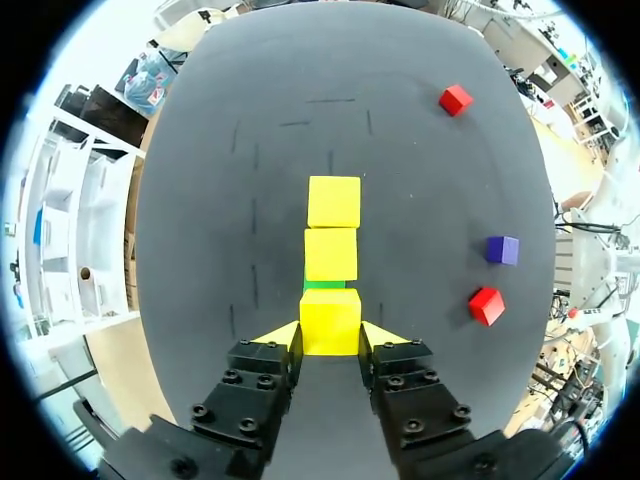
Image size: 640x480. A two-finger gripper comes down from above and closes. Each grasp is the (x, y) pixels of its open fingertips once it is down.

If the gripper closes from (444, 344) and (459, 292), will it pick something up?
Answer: No

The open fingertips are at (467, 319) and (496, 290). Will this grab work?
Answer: Yes

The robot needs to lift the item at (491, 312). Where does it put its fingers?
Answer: [[464, 324], [499, 285]]

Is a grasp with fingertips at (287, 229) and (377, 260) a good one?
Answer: Yes

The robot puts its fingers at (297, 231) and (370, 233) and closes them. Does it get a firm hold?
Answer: Yes

